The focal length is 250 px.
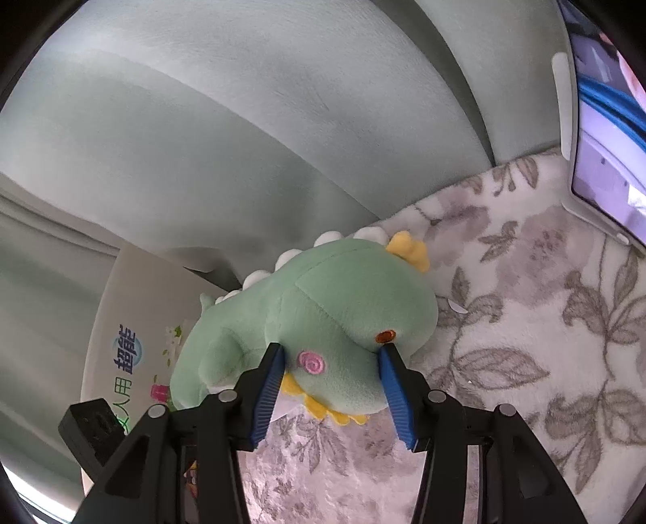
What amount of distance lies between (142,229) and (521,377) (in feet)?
1.325

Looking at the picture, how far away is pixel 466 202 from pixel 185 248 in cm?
32.3

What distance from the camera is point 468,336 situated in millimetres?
156

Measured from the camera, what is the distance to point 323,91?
0.117 metres

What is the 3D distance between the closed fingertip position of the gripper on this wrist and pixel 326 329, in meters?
0.021

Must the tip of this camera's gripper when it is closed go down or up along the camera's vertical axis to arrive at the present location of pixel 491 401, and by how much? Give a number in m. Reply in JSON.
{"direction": "down", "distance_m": 0.045}

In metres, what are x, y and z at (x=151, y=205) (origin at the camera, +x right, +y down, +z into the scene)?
(-0.190, -0.081, 0.213)

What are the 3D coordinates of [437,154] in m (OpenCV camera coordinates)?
(0.084, -0.093, 0.153)

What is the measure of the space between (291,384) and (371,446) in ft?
0.410

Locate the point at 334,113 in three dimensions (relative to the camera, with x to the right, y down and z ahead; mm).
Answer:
(6, -106, 131)

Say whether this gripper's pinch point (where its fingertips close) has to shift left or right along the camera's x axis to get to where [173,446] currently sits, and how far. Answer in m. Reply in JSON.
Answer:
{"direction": "left", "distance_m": 0.051}

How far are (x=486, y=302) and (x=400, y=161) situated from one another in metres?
0.123

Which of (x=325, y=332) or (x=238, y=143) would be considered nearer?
(x=325, y=332)

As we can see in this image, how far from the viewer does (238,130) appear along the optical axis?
0.495 ft

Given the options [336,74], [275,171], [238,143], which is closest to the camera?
[336,74]

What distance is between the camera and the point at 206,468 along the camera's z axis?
0.044 meters

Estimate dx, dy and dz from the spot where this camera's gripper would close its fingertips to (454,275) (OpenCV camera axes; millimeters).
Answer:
(105, -40, 54)

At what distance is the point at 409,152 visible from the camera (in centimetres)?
15.5

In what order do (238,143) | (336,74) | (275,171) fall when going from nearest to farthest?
(336,74), (238,143), (275,171)

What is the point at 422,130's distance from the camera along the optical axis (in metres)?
0.136

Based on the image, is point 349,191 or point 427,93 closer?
point 427,93

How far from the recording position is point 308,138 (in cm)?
15.3

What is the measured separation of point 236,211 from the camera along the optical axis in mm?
230

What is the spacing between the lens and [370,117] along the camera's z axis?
0.435 ft

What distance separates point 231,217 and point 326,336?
0.183 metres

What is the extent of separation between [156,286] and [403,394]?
12.88 inches

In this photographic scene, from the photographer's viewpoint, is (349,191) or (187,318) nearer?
(349,191)
